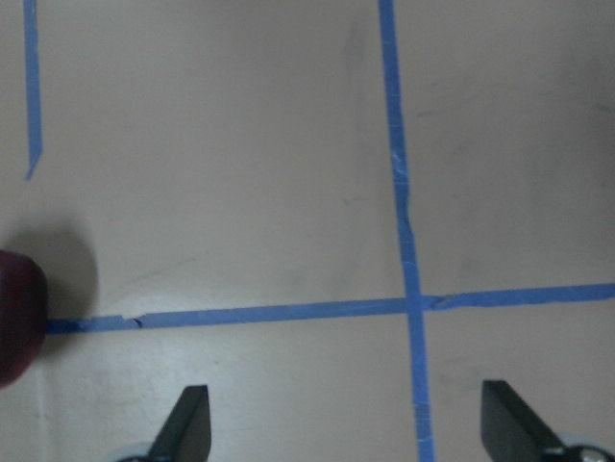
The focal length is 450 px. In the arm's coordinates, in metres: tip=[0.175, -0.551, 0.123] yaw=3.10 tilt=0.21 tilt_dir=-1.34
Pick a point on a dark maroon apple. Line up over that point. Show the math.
Dark maroon apple: at (22, 278)
Where the gripper would land: (342, 341)
Gap right in the image ≈ -0.197 m
Gap up in the image ≈ 0.045 m
Image right, in the arm's axes = (cos(yaw), sin(yaw)) = (cos(3.10), sin(3.10)) = (-0.999, 0.042)
Image up, in the arm's axes = (-sin(yaw), cos(yaw)) = (-0.042, -0.999)
Move = gap right · image right + gap up · image up = -0.197 · (-0.999, 0.042) + 0.045 · (-0.042, -0.999) = (0.195, -0.053) m
Goal = tip + move = (0.175, -0.551) + (0.195, -0.053) = (0.370, -0.604) m
Distance to move = √(0.195² + (-0.053)²) = 0.202 m
Lined up before the move (within 0.02 m)? 0.202 ≥ 0.02, so no
